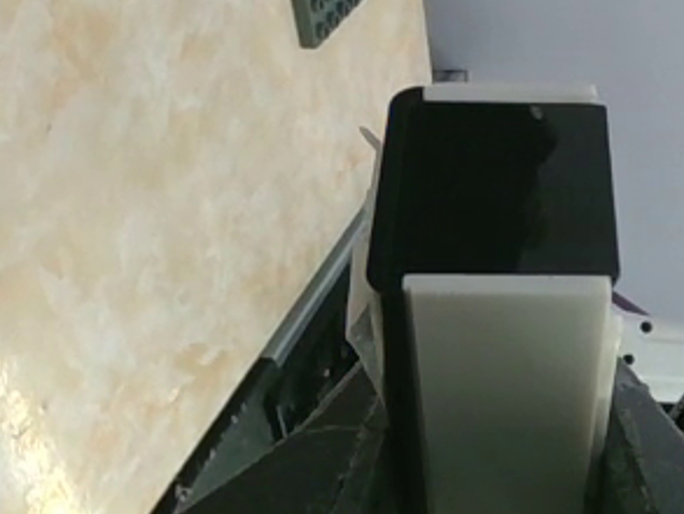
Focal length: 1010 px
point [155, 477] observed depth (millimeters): 484
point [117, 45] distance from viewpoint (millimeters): 430
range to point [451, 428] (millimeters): 106
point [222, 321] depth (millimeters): 530
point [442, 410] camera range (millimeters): 104
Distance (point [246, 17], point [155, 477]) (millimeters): 230
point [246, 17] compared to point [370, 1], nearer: point [246, 17]
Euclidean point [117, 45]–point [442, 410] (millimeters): 357
